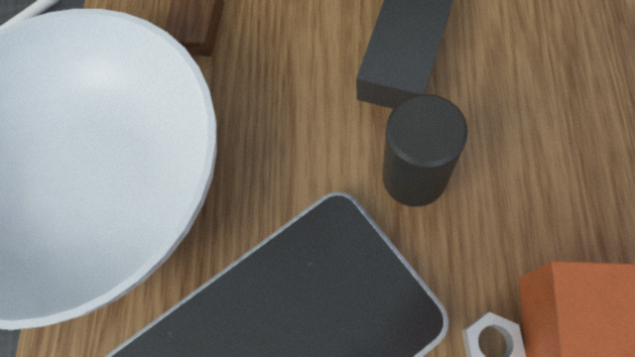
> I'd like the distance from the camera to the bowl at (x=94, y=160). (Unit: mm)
231 mm
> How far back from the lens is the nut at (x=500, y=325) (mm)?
184 mm
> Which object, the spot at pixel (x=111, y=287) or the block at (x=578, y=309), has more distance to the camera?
the spot at pixel (x=111, y=287)
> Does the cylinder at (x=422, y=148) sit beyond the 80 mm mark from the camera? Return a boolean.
true
